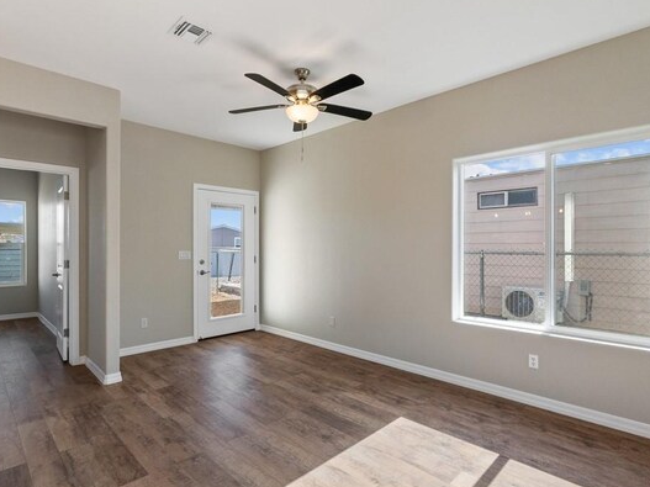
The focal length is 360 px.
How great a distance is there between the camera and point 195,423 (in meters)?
2.79

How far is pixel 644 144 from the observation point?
8.96 feet

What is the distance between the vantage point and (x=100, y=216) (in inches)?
146

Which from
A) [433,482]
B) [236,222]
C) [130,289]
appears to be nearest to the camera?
[433,482]

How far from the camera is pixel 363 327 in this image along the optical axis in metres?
4.43

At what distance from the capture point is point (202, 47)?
9.25 ft

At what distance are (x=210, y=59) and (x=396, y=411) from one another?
3301mm

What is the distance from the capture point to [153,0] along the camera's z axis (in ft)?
7.49

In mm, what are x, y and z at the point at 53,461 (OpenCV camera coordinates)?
(-1723, 1386, 2280)

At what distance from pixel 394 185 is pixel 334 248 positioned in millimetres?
1181

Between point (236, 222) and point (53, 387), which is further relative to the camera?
point (236, 222)

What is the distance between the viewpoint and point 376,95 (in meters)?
3.73

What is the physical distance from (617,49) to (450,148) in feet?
4.52

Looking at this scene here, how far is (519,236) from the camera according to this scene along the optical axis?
133 inches

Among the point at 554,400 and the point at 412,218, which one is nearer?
the point at 554,400

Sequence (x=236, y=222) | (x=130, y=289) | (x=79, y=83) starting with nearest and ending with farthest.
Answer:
(x=79, y=83) → (x=130, y=289) → (x=236, y=222)

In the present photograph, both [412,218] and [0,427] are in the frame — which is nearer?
[0,427]

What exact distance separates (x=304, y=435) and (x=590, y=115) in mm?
3252

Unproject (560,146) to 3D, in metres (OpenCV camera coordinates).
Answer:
(1.96, -0.81, 3.05)

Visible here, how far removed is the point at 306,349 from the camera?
15.8ft

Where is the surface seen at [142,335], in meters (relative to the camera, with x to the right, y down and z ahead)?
(-2.33, 1.18, 4.59)

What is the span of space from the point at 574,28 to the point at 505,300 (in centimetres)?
223

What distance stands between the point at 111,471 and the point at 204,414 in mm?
809
